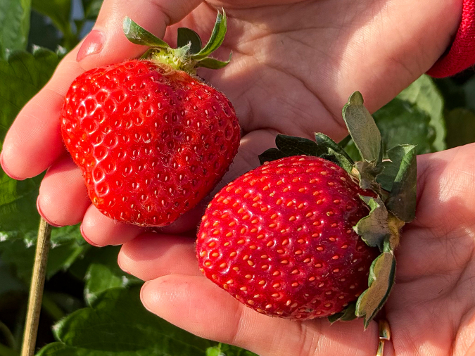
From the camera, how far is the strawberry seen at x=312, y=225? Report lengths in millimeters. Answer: 225mm.
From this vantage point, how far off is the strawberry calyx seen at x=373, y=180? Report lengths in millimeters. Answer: 229mm.
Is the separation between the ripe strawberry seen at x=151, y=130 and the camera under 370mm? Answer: Yes.
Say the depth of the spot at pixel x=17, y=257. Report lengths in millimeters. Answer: 327mm.
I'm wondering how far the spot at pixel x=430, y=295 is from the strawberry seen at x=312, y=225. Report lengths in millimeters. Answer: 58mm.
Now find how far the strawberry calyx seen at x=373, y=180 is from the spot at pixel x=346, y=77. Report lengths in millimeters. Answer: 87mm.
